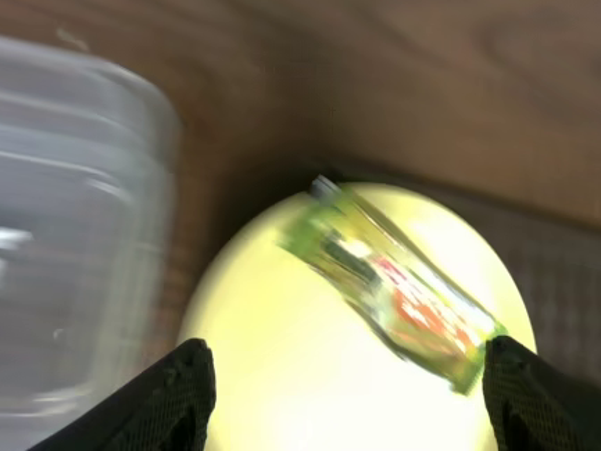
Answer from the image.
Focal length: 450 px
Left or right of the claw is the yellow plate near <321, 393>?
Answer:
left
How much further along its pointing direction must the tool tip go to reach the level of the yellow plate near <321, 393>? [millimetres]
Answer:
91 millimetres
